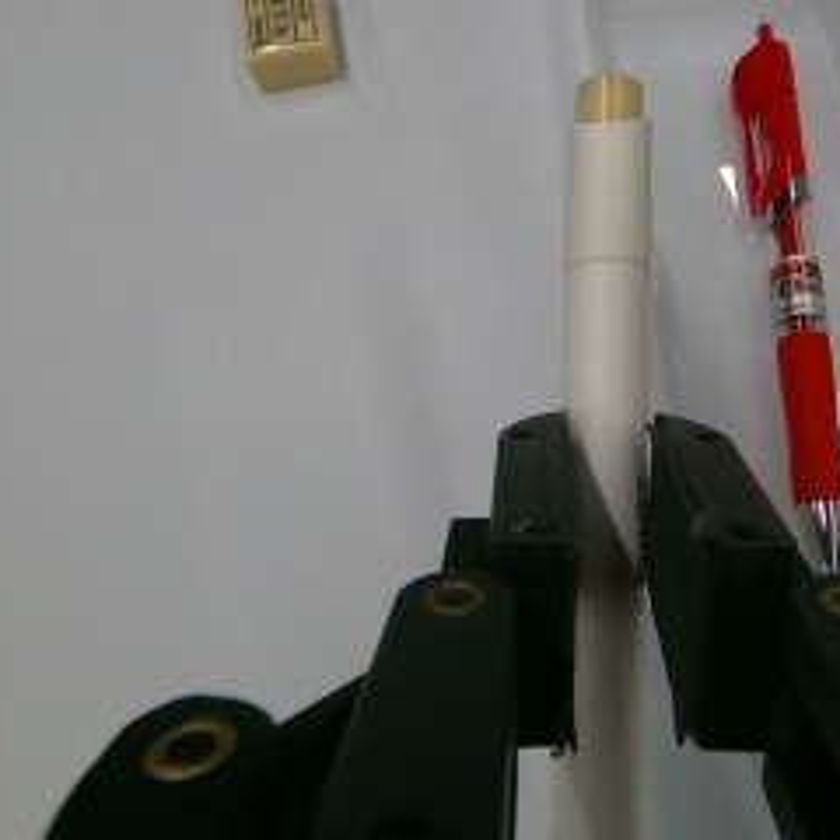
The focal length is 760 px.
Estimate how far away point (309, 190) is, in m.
0.20
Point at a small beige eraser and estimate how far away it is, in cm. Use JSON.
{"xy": [292, 61], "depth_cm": 20.2}
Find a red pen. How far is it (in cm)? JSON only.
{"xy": [764, 106], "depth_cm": 19.1}
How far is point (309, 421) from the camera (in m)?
0.18
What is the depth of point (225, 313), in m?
0.19
